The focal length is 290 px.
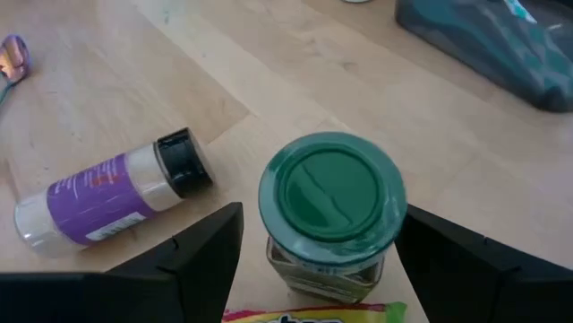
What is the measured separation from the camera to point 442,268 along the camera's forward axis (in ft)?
0.250

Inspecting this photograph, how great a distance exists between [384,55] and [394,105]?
0.213 ft

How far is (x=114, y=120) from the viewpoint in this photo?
0.866 ft

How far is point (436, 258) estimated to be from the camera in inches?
3.09

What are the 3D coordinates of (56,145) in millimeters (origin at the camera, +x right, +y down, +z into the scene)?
(-205, -16, 255)

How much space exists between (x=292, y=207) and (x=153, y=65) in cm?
28.9

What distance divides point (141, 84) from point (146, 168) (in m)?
0.149

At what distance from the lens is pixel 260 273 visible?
0.587ft

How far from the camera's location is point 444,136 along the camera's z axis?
21.8cm

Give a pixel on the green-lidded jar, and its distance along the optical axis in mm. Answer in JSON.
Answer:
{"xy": [333, 211], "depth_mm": 78}

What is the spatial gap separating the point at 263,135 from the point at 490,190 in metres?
0.167

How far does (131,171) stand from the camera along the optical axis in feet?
0.578

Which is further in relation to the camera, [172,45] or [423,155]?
[172,45]

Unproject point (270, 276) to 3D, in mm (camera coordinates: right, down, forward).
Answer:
(-10, 69, 177)

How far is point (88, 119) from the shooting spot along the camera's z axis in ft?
0.880

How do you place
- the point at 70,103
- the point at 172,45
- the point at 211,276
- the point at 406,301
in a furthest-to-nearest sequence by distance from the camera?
the point at 172,45, the point at 70,103, the point at 406,301, the point at 211,276

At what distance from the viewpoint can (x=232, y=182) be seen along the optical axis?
0.216m

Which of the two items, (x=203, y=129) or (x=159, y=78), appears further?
(x=159, y=78)
